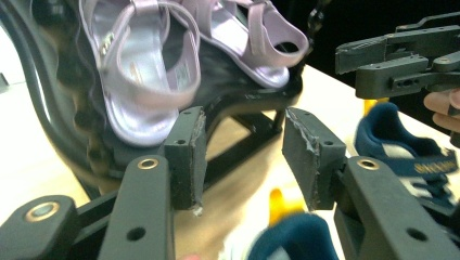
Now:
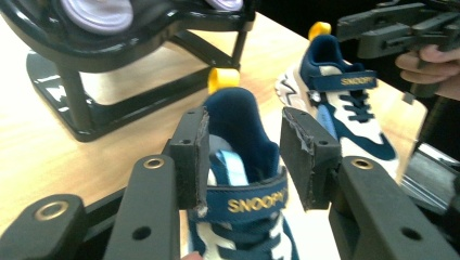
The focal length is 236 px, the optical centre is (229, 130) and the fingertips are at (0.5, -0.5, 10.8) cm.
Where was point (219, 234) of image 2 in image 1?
out of view
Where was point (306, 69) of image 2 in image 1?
[364, 145]
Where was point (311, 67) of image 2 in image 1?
[372, 143]
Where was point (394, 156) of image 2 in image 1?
out of view
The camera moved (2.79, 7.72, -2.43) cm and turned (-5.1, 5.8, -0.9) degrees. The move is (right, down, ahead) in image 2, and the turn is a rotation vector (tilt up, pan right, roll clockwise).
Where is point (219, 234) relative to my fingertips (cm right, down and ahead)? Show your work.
In image 1: out of view, so can't triangulate
Depth by eye ≈ 14.4 cm
Right of the camera = (x - centre x) × depth / focal length = (219 - 229) × 14.4 / 236 = -0.6 cm
Down from the camera = (y - centre y) × depth / focal length = (234 - 130) × 14.4 / 236 = 6.3 cm
Offset = (right, down, depth) - fingertips = (-0.6, 6.3, 14.4) - (0.5, -0.5, 10.8) = (-1.1, 6.8, 3.6) cm
Is that point where the fingertips would close? no
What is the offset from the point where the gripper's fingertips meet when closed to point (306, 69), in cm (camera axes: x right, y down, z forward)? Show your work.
In image 1: (364, 145)
Lens distortion: small
Corrected for the turn = (364, 145) rotated by (5.1, -5.8, 0.9) degrees = (334, 126)
Shift in y = 126 - 69 = 57 px
Pixels from centre = 126 - 130 = -4 px
Depth = (focal length × move down - pixels from centre × move ahead) / shift = (236 × 7.72 - (-4) × (-2.43)) / 57 = (1821.92 - 9.72) / 57 = 1812.2 / 57 = 31.8 cm
Right of the camera = (x - centre x) × depth / focal length = (306 - 229) × 31.8 / 236 = 10.4 cm
Down from the camera = (y - centre y) × depth / focal length = (69 - 130) × 31.8 / 236 = -8.2 cm
Offset = (right, down, depth) - fingertips = (10.4, -8.2, 31.8) - (0.5, -0.5, 10.8) = (9.9, -7.7, 21.0) cm
Is that point where the fingertips would close? no
